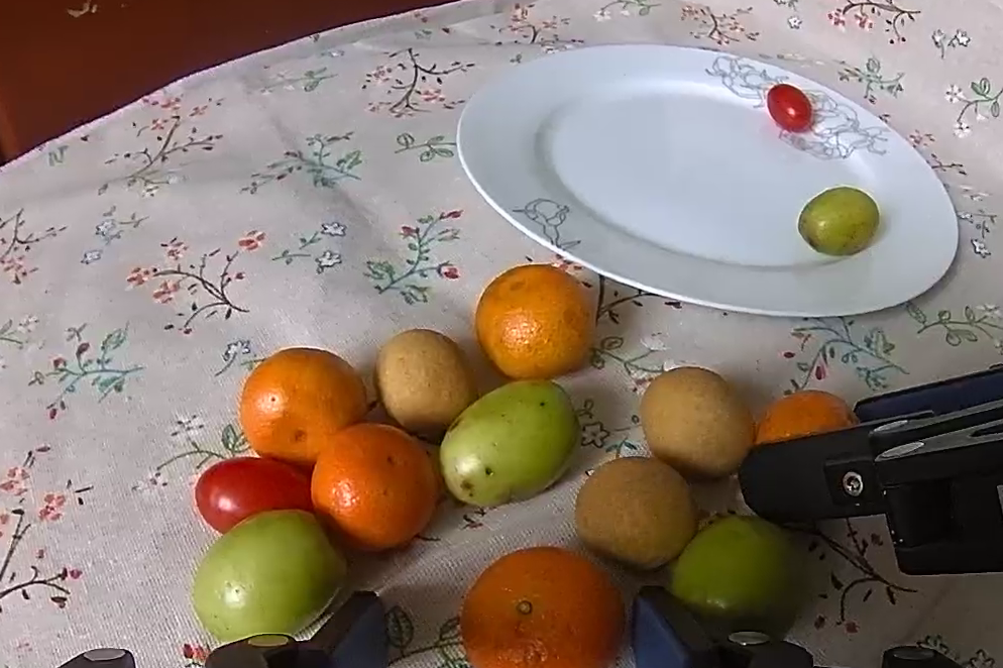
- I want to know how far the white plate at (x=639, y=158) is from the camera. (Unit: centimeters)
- ~29.0 cm
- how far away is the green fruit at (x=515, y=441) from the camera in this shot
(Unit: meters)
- ~0.177 m
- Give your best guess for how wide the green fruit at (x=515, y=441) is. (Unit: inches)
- ~1.4 in
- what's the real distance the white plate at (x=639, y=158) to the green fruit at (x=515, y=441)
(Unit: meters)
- ~0.167 m
